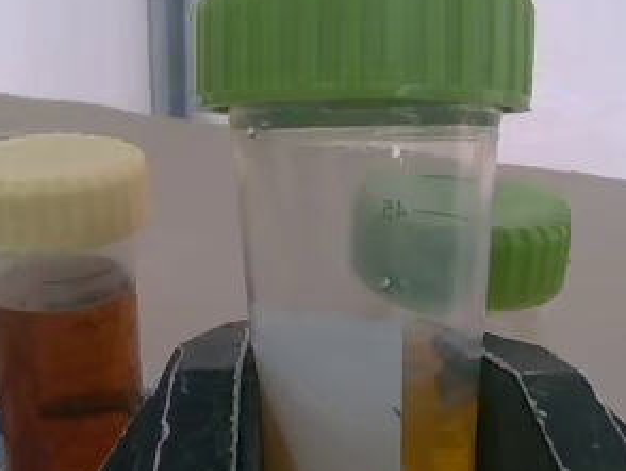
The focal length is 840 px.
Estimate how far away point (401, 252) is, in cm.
7.3
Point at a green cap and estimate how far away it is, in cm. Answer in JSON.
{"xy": [348, 30], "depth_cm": 6.8}
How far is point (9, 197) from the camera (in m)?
0.13
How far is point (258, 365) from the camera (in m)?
0.08
